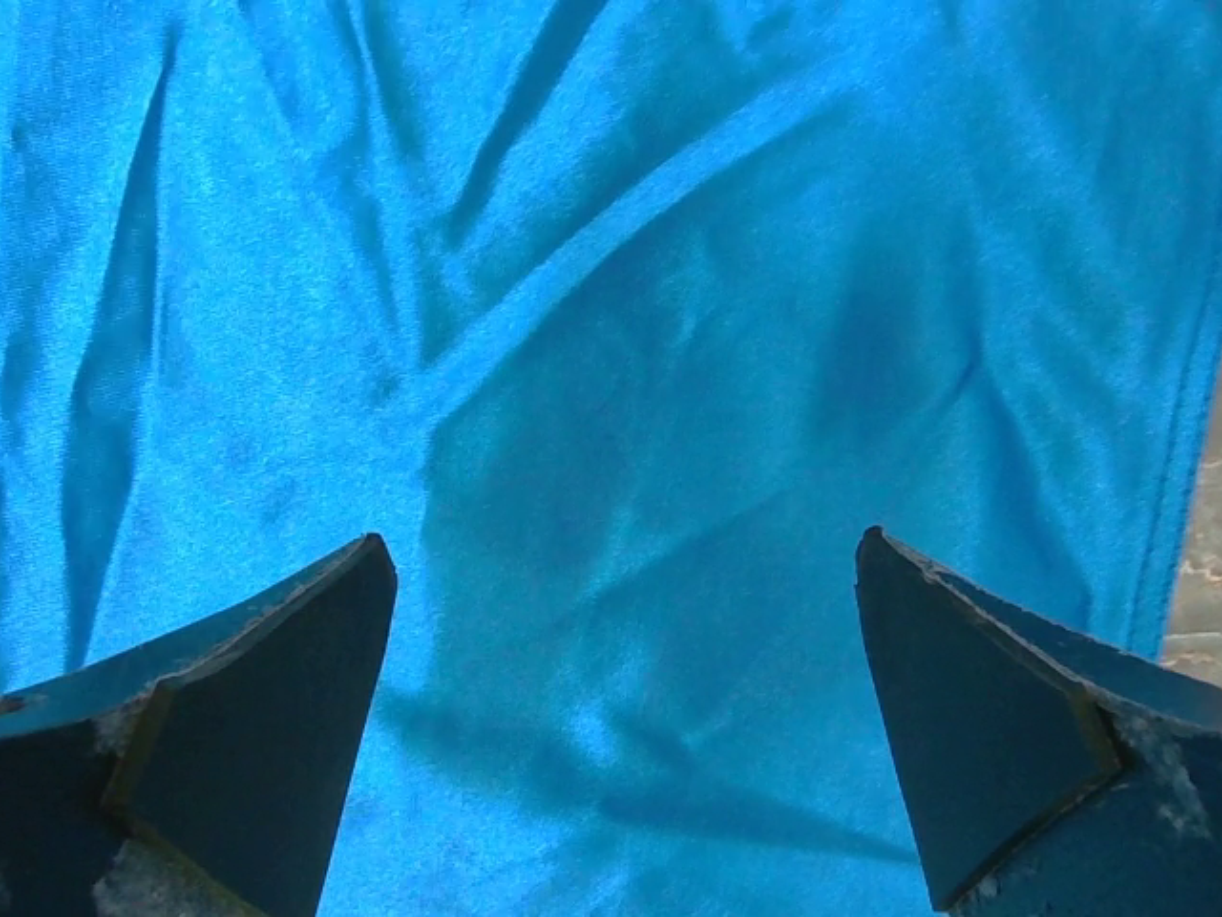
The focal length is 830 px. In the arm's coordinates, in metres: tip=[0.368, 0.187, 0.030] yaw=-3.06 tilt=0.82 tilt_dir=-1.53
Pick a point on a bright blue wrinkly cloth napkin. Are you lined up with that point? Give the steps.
Bright blue wrinkly cloth napkin: pixel (610, 295)
Going straight down, the gripper lands at: (619, 535)
Offset right in the image ≈ -0.002 m
Offset up in the image ≈ 0.049 m
Image right, in the arm's axes = (cos(yaw), sin(yaw)) = (cos(-3.06), sin(-3.06)) = (-0.997, -0.082)
Image up, in the arm's axes = (-sin(yaw), cos(yaw)) = (0.082, -0.997)
Move = offset right × image right + offset up × image up = -0.002 × (-0.997, -0.082) + 0.049 × (0.082, -0.997) = (0.006, -0.049) m
Target = tip + move = (0.368, 0.187) + (0.006, -0.049) = (0.374, 0.138) m
Length of the move = √(0.006² + (-0.049)²) = 0.049 m
Lined up (within 0.02 m)? 0.049 ≥ 0.02, so no
